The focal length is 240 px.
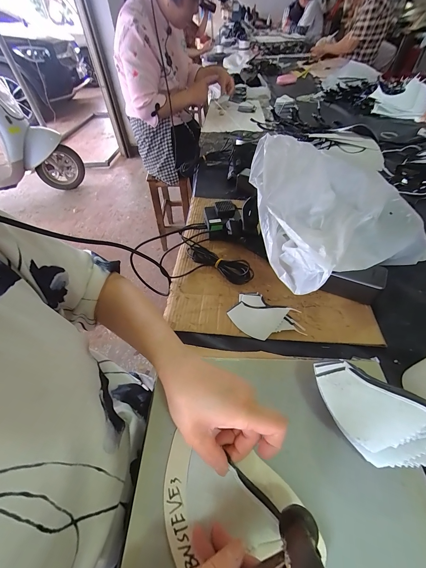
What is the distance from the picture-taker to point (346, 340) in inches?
15.13

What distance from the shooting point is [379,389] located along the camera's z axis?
0.251m

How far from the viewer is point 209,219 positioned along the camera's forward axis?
1.749 ft

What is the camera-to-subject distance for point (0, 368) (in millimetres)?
167

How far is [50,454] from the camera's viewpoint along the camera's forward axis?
0.607 ft

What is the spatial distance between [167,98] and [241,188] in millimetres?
660

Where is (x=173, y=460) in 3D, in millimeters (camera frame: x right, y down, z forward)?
(-41, 184, 254)

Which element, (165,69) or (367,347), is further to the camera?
(165,69)

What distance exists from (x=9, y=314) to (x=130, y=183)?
7.751 feet

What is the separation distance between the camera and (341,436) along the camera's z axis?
0.266m

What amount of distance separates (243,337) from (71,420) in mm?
258

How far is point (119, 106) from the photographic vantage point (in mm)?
2283

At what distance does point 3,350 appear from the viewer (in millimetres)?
171

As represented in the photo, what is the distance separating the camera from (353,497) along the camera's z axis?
0.234m

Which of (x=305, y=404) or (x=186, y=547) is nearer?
(x=186, y=547)

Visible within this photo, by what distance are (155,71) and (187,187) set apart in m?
0.459

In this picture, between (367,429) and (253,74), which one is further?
(253,74)

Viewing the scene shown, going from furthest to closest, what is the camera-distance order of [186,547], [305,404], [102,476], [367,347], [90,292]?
[367,347] → [90,292] → [305,404] → [102,476] → [186,547]

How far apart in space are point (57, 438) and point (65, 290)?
0.160m

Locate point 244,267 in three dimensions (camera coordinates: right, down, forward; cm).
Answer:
(6.1, -3.3, 47.8)

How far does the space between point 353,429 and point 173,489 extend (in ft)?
0.608

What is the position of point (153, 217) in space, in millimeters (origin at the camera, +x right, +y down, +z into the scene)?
(-464, -526, 1911)

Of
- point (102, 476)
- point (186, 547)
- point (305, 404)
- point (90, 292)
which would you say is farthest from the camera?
point (90, 292)
